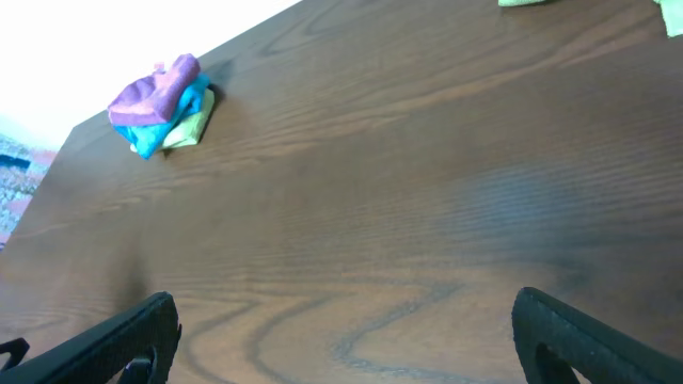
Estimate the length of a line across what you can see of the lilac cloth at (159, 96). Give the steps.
Real size: about 16.2 cm
Endpoints: (112, 123), (196, 76)
Apparent size = sqrt((196 - 112)^2 + (123 - 76)^2) = 96 px
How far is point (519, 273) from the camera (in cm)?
24.0
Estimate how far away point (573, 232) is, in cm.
23.5
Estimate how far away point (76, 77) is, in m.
0.842
